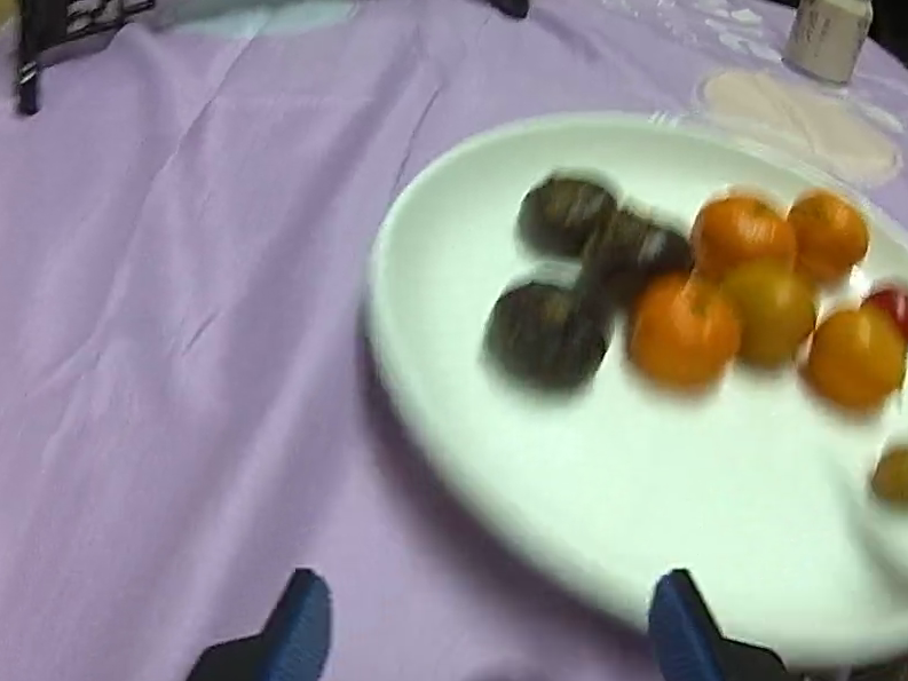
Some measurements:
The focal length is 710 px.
how wide the dark fruit located at column 547, row 333 is? Answer in a sentence.
I'd say 1.6 inches.
What is the distance between the camera and the white plate? Answer in a sentence.
It's 8.4 inches away.
How much distance separates the camera from the dark fruit located at column 547, row 333? Tell me briefly.
8.7 inches, roughly.
